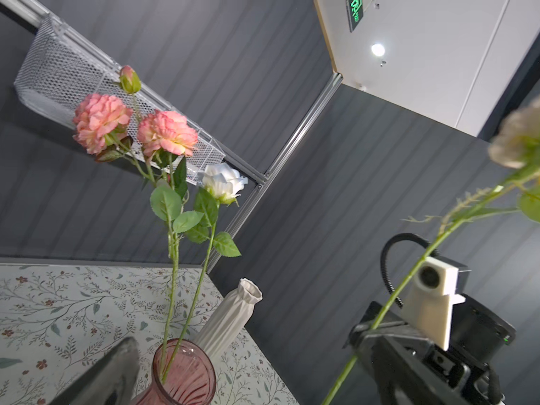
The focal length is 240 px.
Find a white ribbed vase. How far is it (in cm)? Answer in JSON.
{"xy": [223, 327], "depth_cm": 59.0}
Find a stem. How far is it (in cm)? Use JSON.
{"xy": [168, 368], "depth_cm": 33.4}
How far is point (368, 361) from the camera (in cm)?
22.1
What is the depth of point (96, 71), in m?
0.441
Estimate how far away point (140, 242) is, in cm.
78.9
